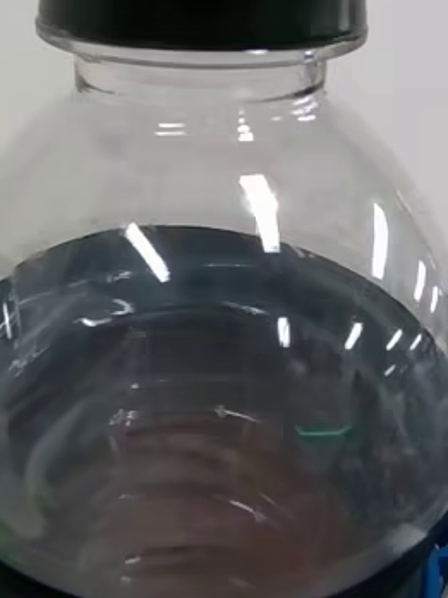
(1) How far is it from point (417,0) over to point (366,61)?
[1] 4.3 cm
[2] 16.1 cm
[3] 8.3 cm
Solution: 1
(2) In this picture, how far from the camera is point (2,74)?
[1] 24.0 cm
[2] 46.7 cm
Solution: 1
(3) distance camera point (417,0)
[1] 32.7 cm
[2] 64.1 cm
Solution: 1
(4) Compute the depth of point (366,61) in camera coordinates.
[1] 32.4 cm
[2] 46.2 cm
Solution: 1
